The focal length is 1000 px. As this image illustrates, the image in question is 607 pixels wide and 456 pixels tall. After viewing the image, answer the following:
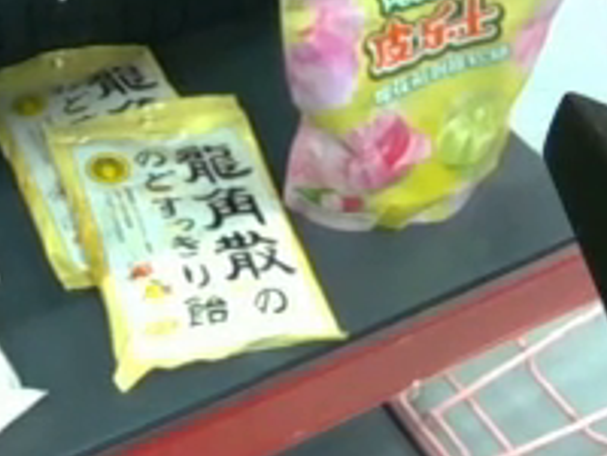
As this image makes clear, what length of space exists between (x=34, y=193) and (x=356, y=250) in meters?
0.196

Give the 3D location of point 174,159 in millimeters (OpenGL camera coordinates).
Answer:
(-80, 41, -607)

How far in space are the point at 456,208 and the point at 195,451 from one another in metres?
0.225

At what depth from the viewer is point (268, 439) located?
1.847 feet

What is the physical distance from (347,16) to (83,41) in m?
0.226

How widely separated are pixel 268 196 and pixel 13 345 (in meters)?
0.176

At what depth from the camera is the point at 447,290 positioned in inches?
24.06

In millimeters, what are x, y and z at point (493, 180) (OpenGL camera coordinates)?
(116, 30, -668)

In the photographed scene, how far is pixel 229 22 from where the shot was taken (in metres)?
0.733

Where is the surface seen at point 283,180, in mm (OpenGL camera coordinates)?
(-14, 29, -633)

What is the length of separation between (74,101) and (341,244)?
7.60 inches

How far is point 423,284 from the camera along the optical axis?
60.8 centimetres

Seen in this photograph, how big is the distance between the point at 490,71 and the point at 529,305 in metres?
0.149

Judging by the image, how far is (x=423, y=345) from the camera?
1.988 feet

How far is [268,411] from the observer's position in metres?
0.556

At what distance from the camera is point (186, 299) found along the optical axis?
0.545 meters

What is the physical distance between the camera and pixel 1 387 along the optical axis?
0.499m

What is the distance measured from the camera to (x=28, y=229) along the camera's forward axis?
581mm
